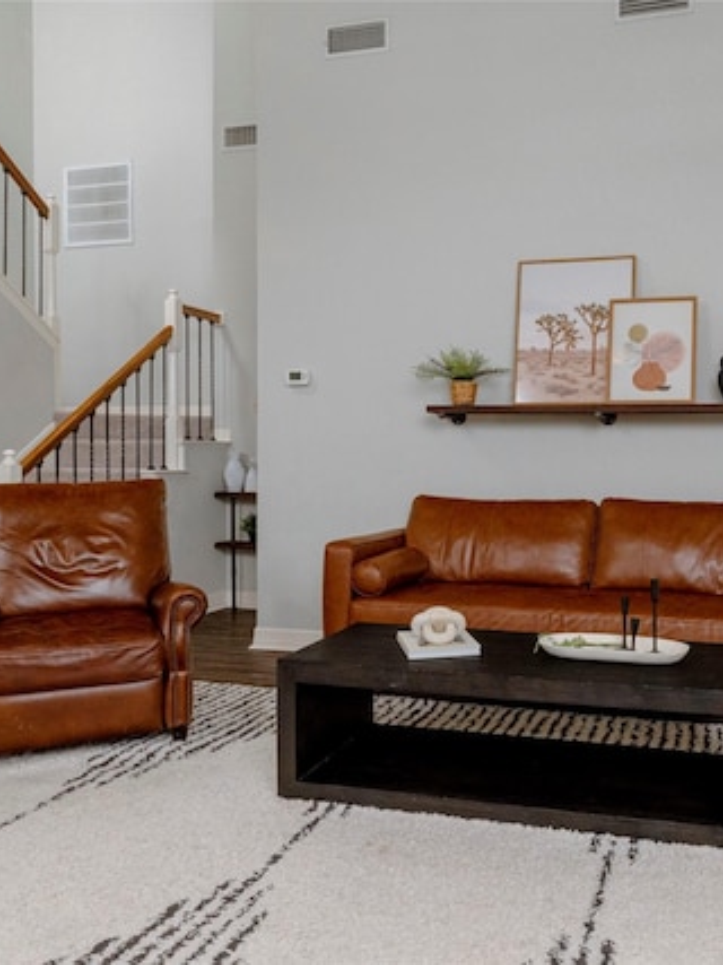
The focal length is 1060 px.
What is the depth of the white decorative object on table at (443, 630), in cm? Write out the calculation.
Opposite edges: (398, 644), (477, 640)
Actual span ≈ 25.0 cm
Span in the image = √((477 - 398)² + (644 - 640)²) = 79 px
Depth = focal length · actual span / span in the image = 1060 · 25.0 / 79 = 335.4 cm
